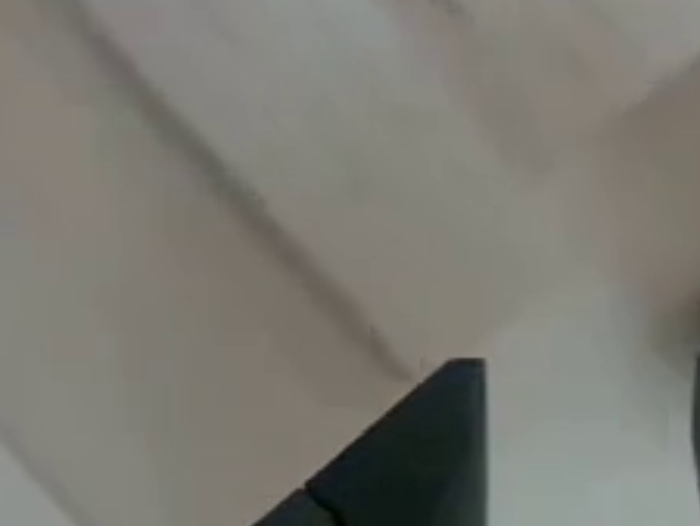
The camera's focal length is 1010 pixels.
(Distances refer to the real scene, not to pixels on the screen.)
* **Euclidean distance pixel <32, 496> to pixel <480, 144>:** 9 cm
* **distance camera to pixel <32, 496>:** 17 cm
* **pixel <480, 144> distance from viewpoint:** 14 cm
